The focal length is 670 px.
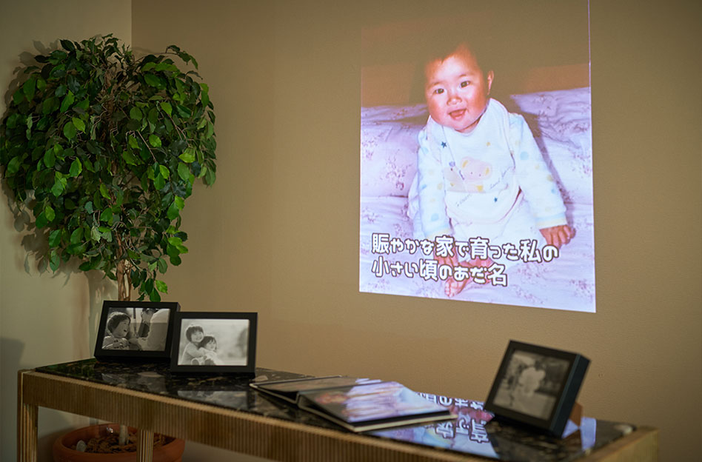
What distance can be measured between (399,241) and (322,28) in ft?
3.70

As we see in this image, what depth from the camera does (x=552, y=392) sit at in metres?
1.50

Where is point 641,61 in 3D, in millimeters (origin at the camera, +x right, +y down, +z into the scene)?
(1070, -623, 2479)

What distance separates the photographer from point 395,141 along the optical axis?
3.07 m

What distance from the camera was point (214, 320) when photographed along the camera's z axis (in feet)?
6.68

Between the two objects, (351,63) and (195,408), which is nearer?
(195,408)

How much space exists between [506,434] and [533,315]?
1284mm

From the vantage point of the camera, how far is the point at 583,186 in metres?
2.60

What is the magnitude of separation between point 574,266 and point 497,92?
2.57 feet

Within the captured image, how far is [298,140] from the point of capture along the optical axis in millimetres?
3375

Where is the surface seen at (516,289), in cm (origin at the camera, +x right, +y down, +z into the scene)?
(68, 24, 277)

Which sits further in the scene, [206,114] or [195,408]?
[206,114]

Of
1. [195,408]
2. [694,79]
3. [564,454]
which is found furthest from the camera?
[694,79]

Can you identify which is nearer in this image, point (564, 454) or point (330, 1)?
point (564, 454)

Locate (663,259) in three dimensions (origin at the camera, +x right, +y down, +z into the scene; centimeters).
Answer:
(113, 10, 244)

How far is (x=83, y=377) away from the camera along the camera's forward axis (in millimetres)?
2016

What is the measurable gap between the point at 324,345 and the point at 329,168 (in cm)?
86

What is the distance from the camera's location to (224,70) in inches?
142

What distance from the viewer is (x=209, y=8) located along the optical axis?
3.67 metres

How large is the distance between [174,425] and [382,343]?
1466 millimetres

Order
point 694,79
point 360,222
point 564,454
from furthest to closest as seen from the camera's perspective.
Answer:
point 360,222 > point 694,79 > point 564,454

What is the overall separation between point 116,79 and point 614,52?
2.28 meters

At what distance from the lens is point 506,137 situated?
2789 mm
